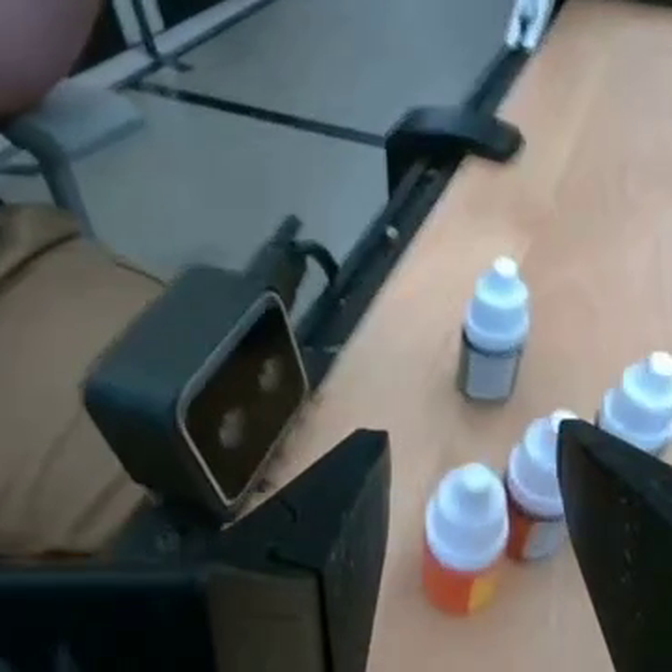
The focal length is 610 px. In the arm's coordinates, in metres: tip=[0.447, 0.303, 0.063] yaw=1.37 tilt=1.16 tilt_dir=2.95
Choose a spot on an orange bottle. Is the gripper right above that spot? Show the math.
Orange bottle: pixel (465, 538)
Going straight down, the gripper lands at: (472, 491)
Gap right in the image ≈ -0.002 m
Gap up in the image ≈ -0.005 m
Image right, in the arm's axes = (cos(yaw), sin(yaw)) = (cos(1.37), sin(1.37)) = (0.199, 0.980)
Image up, in the arm's axes = (-sin(yaw), cos(yaw)) = (-0.980, 0.199)
Move = gap right · image right + gap up · image up = -0.002 · (0.199, 0.980) + (-0.005) · (-0.980, 0.199) = (0.005, -0.003) m
New position = tip + move = (0.447, 0.303) + (0.005, -0.003) = (0.452, 0.300) m
Distance to move = √(0.005² + (-0.003)²) = 0.006 m
Lined up (within 0.02 m)? 0.006 < 0.02, so yes
